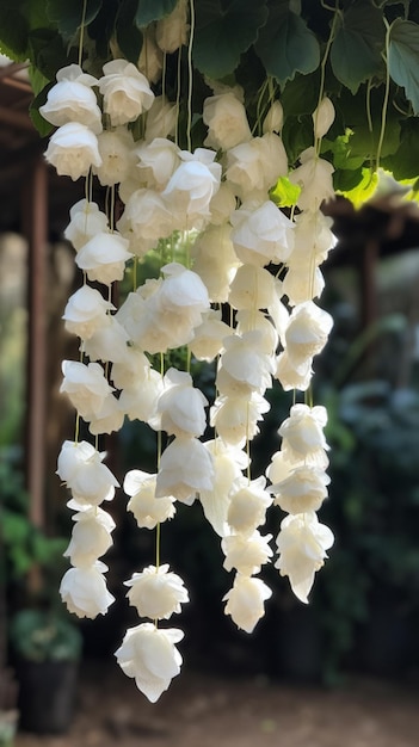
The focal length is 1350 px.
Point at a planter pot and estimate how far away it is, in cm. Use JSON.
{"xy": [47, 696], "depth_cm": 498.6}
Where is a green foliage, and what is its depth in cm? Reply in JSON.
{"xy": [44, 636], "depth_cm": 497.7}
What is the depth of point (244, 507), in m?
2.47
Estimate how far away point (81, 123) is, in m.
2.41
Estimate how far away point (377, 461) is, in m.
5.81
